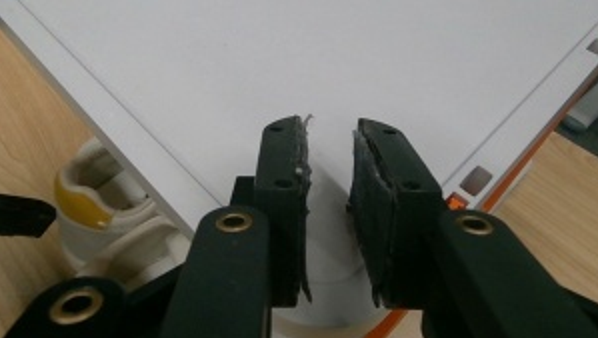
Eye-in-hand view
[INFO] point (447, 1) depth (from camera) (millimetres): 194
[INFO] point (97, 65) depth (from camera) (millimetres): 161
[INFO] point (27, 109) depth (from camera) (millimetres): 350
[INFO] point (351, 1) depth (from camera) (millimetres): 193
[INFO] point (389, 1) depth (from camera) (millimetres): 193
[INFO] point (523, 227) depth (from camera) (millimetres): 303
